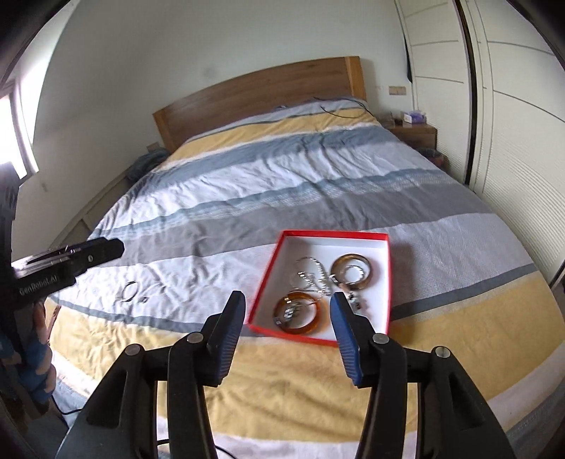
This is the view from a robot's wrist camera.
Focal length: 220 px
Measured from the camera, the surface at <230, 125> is 1.37 meters away.
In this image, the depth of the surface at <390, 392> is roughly 0.05 meters.
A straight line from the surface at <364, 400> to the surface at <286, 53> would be 1.98 meters long.
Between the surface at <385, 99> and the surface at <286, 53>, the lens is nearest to the surface at <286, 53>.
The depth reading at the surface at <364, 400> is 0.21 meters.
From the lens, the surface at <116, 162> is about 1.51 meters away.
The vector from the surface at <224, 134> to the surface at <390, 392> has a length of 1.57 meters.
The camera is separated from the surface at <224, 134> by 1.33 meters.
